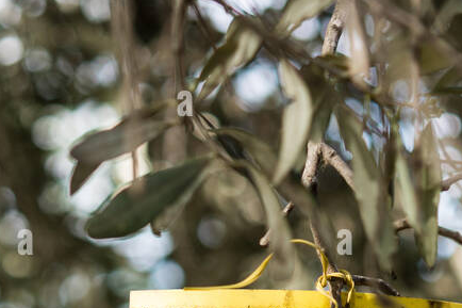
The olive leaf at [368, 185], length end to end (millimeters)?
58
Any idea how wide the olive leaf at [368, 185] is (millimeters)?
11
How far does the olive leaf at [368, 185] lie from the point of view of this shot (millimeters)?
677
